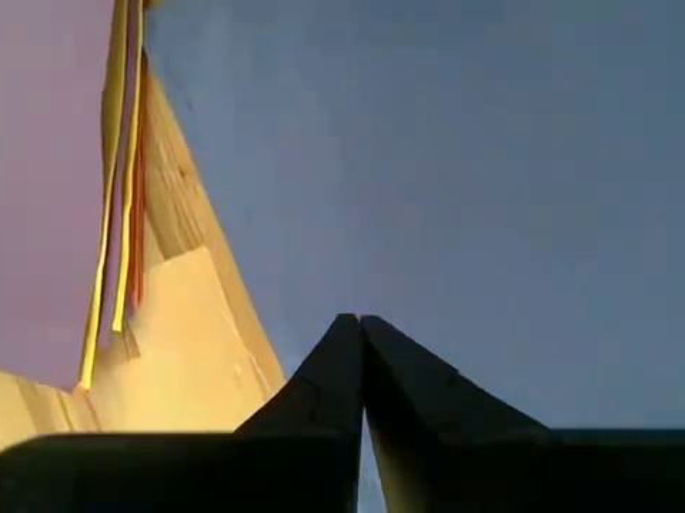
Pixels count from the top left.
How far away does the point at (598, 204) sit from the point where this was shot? 150mm.
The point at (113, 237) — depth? 179mm.
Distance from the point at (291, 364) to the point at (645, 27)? 158mm.
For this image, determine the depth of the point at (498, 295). 158mm.
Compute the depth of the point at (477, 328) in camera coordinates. 160mm.
